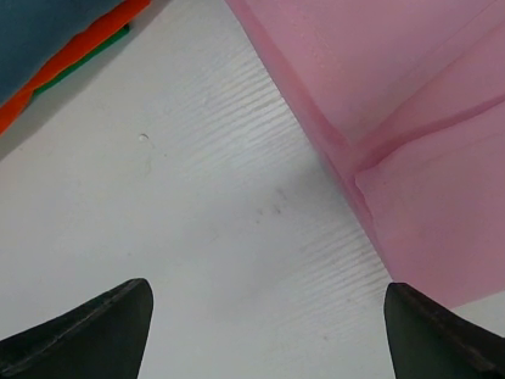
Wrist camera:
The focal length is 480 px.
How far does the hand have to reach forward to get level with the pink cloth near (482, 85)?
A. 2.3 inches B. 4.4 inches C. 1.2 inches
B
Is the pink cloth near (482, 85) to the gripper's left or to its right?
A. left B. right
B
